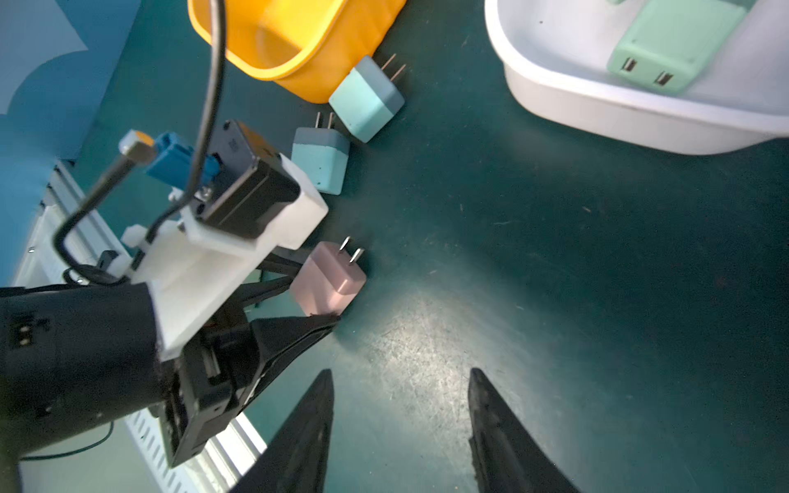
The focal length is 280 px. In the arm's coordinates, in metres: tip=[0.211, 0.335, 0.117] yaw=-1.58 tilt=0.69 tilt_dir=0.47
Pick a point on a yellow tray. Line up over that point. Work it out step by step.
Yellow tray: at (341, 64)
Spot straight below the gripper: (456, 335)
Gap right in the picture ≈ -0.074 m
Gap up in the picture ≈ 0.182 m
Picture right, in the arm's axes = (cos(yaw), sin(yaw)) = (cos(-1.58), sin(-1.58)) = (-0.009, -1.000)
Picture up, in the arm's axes = (-sin(yaw), cos(yaw)) = (1.000, -0.009)
Move = gap right * picture right + gap up * picture up = -0.074 * (-0.009, -1.000) + 0.182 * (1.000, -0.009) = (0.183, 0.072) m
Target = tip + move = (0.211, 0.335) + (0.183, 0.072) = (0.394, 0.407) m
Length of the move = sqrt(0.183^2 + 0.072^2) = 0.197 m
Lined up before moving (within 0.02 m)? 0.197 >= 0.02, so no
